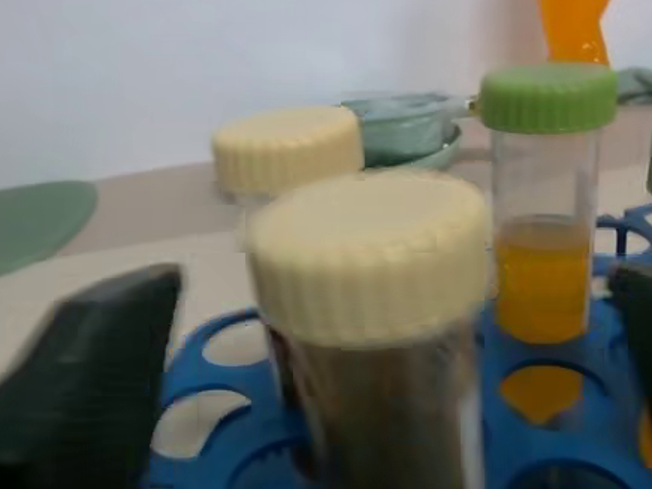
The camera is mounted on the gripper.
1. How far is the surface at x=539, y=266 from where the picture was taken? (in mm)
162 millimeters
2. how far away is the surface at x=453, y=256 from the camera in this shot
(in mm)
64 millimeters
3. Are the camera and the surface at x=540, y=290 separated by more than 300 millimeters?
No
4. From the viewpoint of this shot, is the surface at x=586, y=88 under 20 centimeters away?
Yes
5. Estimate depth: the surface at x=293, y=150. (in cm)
12.1 centimeters
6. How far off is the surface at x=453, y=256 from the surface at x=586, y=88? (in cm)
9.1 centimeters
